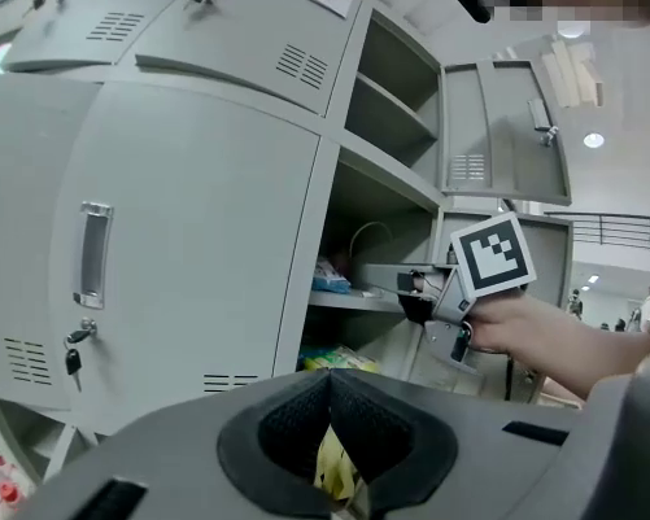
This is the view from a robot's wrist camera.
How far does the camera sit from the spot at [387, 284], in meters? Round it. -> 0.22 m.
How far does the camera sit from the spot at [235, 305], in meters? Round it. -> 0.21 m.
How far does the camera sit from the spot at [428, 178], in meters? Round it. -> 0.46 m.
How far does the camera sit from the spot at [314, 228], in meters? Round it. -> 0.24 m.
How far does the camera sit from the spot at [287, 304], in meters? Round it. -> 0.23 m.
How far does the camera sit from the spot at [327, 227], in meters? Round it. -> 0.68 m.
